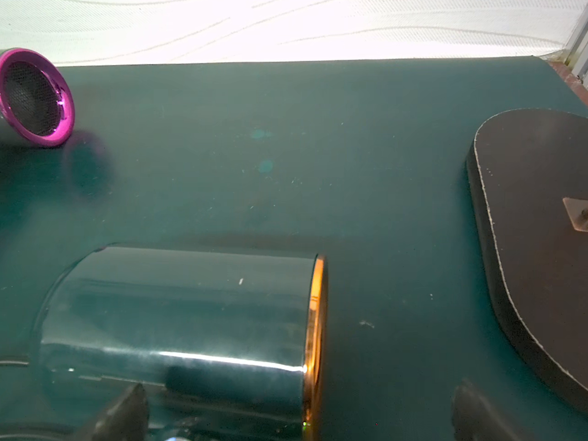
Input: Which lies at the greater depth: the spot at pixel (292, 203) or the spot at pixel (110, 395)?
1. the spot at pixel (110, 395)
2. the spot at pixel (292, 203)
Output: 2. the spot at pixel (292, 203)
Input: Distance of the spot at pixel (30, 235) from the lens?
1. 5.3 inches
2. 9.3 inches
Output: 2. 9.3 inches
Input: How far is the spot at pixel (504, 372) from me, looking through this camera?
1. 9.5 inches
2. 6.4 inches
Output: 2. 6.4 inches
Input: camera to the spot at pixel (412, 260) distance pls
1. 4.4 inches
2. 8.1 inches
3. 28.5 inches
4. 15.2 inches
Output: 2. 8.1 inches
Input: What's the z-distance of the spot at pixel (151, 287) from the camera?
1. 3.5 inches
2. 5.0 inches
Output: 2. 5.0 inches
